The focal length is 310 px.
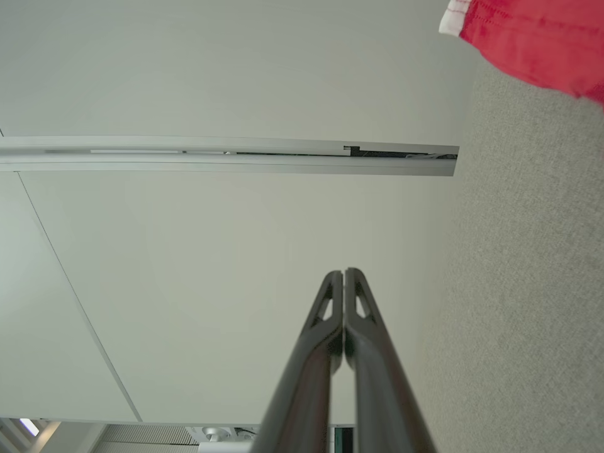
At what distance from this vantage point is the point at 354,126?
0.65 metres

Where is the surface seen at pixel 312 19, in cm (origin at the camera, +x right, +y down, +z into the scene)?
(1.9, -37.0, 57.9)

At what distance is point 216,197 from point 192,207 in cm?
6.8

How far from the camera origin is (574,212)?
15.5 cm

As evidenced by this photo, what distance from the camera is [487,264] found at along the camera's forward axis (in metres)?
0.25

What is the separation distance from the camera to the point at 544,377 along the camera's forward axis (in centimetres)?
16.8

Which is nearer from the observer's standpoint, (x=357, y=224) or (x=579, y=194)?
(x=579, y=194)

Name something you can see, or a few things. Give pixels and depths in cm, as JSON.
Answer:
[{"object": "garment", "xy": [574, 44], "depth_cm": 8.8}]

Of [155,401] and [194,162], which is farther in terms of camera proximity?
[155,401]

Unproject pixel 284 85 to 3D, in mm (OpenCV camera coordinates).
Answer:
(-33, -276, 637)

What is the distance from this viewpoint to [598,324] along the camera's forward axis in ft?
0.44

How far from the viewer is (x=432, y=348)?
1.347 feet

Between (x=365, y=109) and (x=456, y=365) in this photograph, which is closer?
(x=456, y=365)

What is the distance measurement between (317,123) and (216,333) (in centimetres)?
67.1

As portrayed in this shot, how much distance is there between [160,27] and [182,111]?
0.15 metres

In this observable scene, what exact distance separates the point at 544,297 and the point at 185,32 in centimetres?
70.3

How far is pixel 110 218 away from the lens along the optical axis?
2.652 feet

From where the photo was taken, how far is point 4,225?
844 mm
